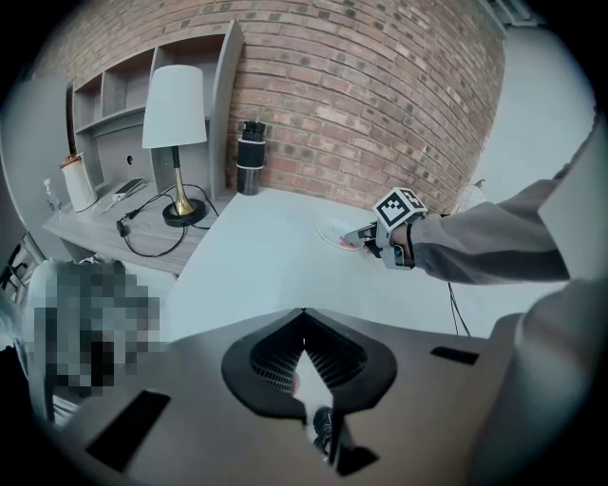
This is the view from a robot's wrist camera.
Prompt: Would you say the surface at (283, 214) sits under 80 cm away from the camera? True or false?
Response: True.

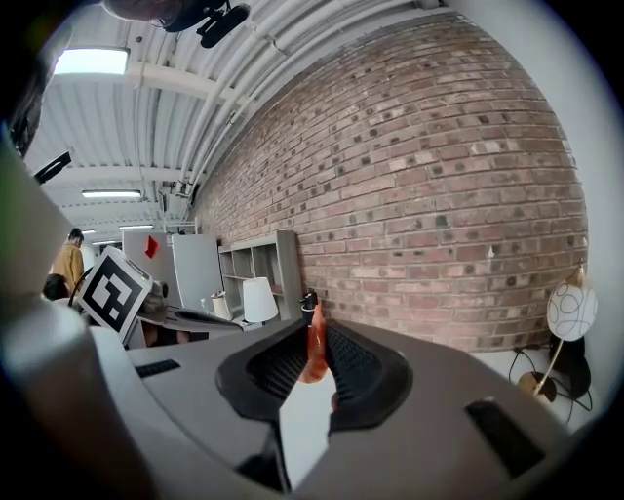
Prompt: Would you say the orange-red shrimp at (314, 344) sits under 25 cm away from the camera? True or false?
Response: True.

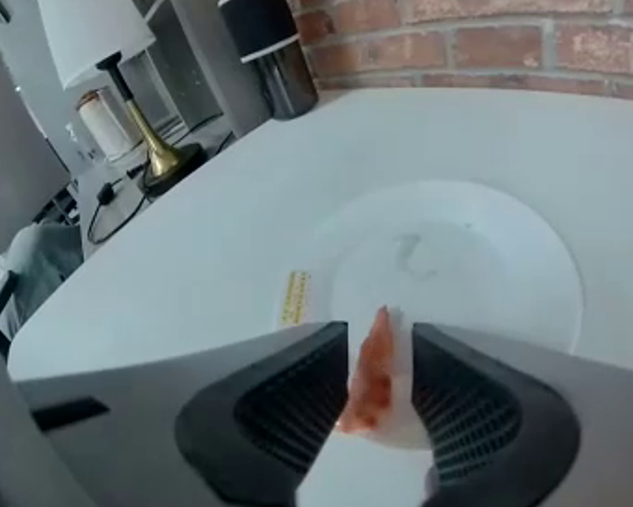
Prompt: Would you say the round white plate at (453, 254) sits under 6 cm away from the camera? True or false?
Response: False.

